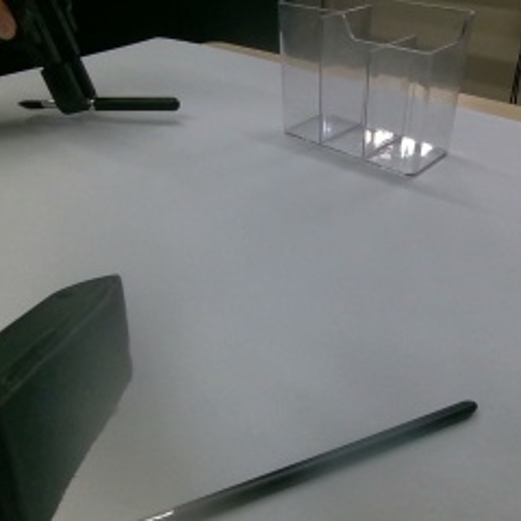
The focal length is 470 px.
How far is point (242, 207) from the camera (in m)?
0.305
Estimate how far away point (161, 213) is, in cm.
29.9
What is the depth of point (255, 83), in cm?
50.1
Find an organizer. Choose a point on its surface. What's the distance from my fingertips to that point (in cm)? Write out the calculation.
Where the fingertips would meet: at (351, 286), depth ≈ 11.2 cm
Organizer: at (376, 53), depth ≈ 30.2 cm
Forward = object depth - fingertip depth = 30.2 - 11.2 = 19.0 cm
Right of the fingertips ≈ 3.1 cm
Down from the fingertips ≈ -13.9 cm
Straight-line distance = √(forward² + right² + down²) = √(19.0² + 3.1² + (-13.9)²) = 23.7 cm
